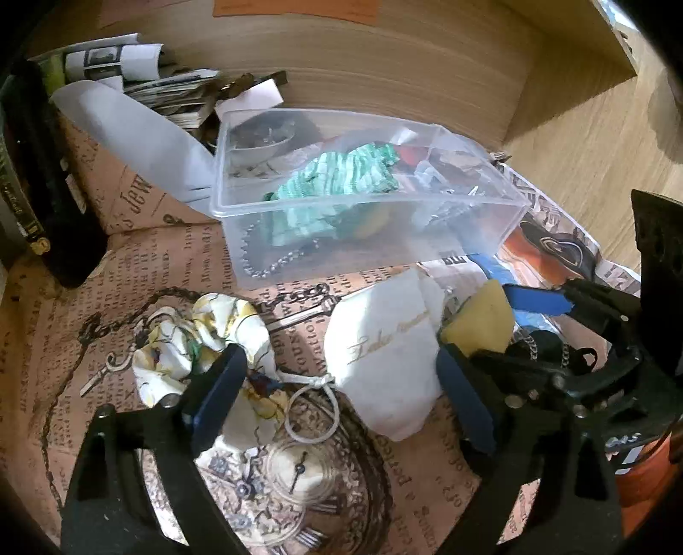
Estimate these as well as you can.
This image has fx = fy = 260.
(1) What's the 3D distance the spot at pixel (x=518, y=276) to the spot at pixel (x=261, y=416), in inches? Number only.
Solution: 10.2
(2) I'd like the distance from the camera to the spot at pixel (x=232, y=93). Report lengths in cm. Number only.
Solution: 20.2
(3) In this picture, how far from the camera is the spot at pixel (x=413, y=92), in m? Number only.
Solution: 0.312
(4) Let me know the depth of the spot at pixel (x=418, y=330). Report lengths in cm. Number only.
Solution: 12.6
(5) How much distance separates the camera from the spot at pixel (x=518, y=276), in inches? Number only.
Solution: 8.8
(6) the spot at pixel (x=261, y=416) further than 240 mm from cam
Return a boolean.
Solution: False
